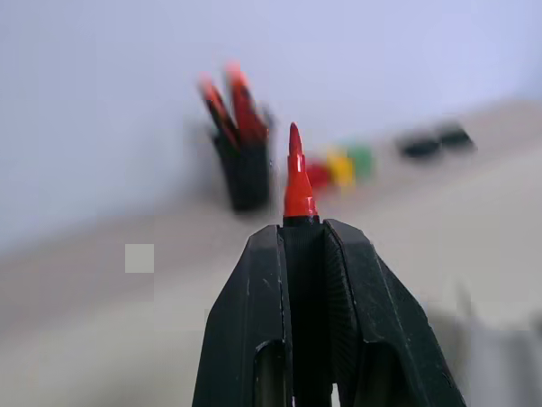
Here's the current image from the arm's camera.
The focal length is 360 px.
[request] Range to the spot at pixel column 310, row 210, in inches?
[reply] 3.8 in.
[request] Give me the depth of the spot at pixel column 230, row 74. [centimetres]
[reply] 40.3 cm or so.
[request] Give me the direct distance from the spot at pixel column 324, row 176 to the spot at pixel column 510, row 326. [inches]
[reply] 11.1 in or so.
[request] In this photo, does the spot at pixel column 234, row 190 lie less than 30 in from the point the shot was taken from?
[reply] yep
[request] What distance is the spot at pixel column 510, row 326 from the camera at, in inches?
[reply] Around 10.9 in.
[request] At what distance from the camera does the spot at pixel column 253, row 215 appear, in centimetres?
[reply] Its depth is about 46.5 cm.
